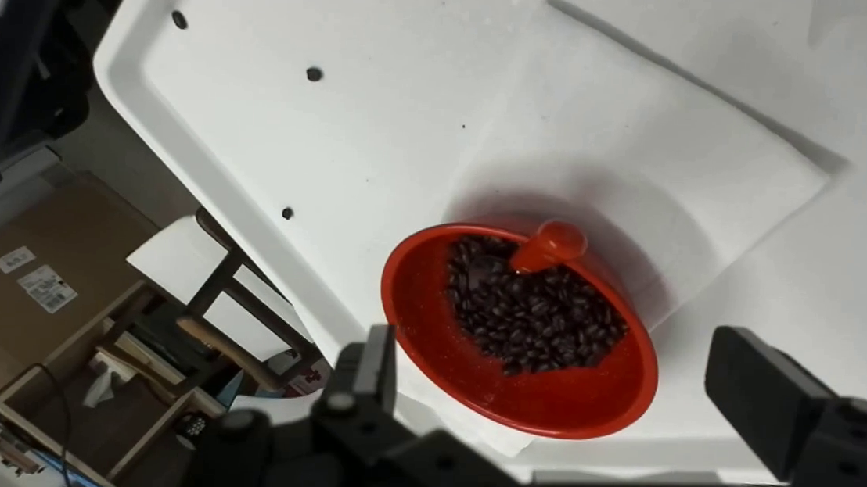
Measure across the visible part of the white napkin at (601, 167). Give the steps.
True size ≈ 13.8 cm
Edges: (499, 111), (748, 249)
Size in pixels = √((748 - 499)² + (249 - 111)²) = 285 px
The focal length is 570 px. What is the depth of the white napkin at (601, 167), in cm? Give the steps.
Distance = focal length × true size / size in pixels = 570 × 13.8 / 285 = 27.6 cm
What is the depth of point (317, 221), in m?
0.43
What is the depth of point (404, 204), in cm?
37.1
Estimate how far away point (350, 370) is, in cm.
13.4
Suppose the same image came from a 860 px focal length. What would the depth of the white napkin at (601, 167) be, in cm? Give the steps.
Distance = focal length × true size / size in pixels = 860 × 13.8 / 285 = 41.6 cm
